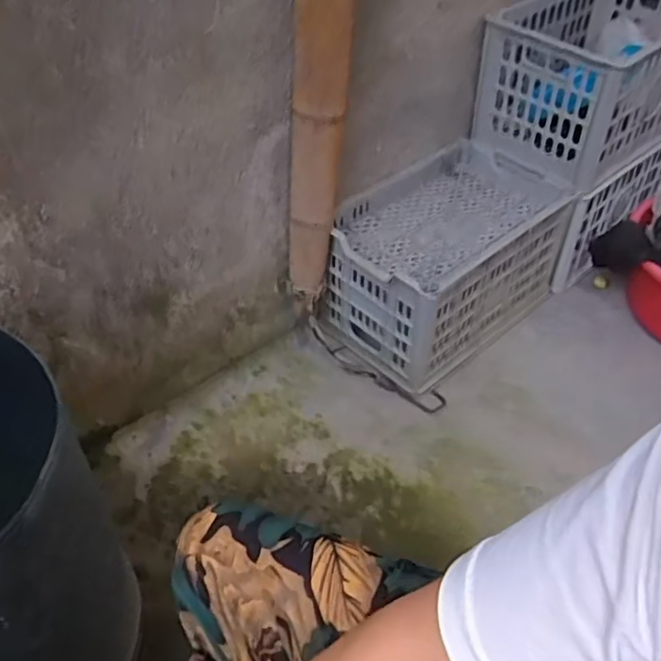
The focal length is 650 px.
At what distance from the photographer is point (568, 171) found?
1235 mm

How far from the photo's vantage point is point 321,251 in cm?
111.5

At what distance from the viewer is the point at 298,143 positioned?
1.037 meters

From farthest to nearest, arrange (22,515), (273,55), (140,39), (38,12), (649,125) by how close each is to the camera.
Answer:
1. (649,125)
2. (273,55)
3. (140,39)
4. (38,12)
5. (22,515)

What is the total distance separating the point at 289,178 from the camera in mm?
1086

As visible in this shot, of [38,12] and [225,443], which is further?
[225,443]

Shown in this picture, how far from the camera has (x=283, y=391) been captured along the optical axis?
119.0 cm

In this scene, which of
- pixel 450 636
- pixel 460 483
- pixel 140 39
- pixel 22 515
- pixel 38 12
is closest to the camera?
pixel 450 636

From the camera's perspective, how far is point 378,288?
1116 millimetres

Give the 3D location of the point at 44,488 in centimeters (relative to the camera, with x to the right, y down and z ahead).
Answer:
(-23.0, 12.8, 53.2)

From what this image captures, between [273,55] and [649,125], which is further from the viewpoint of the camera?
[649,125]

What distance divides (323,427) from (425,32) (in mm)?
679

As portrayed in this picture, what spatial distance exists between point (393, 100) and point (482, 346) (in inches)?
19.52

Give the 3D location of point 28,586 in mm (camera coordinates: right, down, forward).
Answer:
(-247, 210, 536)

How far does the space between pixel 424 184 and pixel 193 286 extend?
54.7cm

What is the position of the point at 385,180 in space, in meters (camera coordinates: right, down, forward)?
(0.109, -0.291, 1.288)

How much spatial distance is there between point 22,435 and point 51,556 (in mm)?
216

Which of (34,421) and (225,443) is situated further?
(225,443)

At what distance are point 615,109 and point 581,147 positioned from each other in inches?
3.23

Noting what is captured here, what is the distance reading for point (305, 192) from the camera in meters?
1.123

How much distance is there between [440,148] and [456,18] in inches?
9.61

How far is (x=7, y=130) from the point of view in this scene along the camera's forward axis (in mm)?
746

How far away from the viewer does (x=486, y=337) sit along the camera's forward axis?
1297 millimetres
